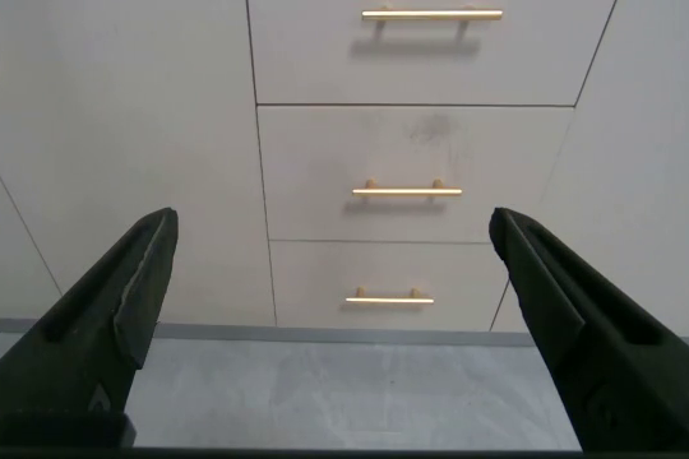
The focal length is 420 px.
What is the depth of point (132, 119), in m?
0.570
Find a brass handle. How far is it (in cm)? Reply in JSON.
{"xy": [371, 190], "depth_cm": 61.2}
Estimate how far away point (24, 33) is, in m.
0.504
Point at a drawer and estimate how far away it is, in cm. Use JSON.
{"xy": [334, 58], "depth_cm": 50.7}
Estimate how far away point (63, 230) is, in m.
0.704
